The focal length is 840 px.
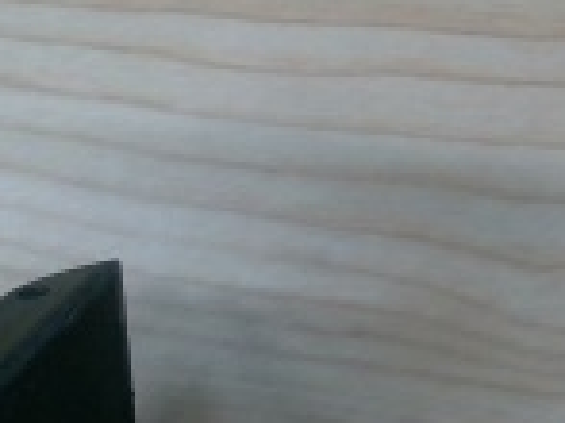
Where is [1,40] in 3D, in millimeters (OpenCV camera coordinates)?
(-44, -27, 140)

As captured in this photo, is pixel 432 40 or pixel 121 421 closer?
pixel 121 421

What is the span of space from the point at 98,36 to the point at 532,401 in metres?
0.087

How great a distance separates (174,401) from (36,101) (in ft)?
0.176

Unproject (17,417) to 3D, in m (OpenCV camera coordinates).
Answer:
(-0.021, 0.017, 0.070)

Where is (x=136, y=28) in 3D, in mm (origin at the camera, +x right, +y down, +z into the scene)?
(-22, -29, 138)

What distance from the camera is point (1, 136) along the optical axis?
5.16 inches

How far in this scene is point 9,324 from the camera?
0.077m

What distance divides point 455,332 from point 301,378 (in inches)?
0.82

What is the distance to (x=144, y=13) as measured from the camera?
139 millimetres

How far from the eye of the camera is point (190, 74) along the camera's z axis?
0.132 metres

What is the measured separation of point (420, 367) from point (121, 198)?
49mm

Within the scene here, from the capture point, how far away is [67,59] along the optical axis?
0.137 meters

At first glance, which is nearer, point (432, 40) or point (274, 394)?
point (274, 394)

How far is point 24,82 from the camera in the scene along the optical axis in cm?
13.5

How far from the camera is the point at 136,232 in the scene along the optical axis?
120 millimetres

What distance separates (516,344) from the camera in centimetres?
10.5

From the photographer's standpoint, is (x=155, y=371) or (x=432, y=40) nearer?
(x=155, y=371)

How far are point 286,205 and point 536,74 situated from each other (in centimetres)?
4.3

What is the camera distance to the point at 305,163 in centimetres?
12.2

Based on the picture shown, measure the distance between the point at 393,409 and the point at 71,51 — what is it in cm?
7.6
